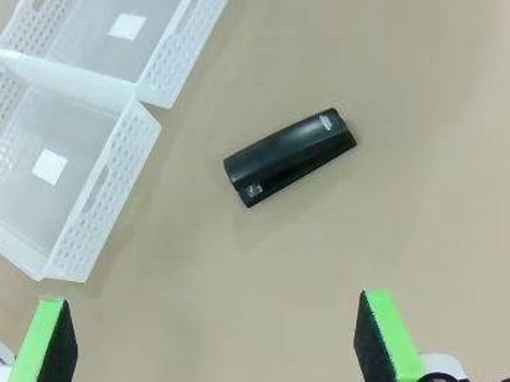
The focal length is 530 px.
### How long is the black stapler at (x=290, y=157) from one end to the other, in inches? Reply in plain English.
Physically, the black stapler at (x=290, y=157) is about 4 inches in length.

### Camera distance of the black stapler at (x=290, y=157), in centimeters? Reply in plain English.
The black stapler at (x=290, y=157) sits 46 centimeters from the camera.

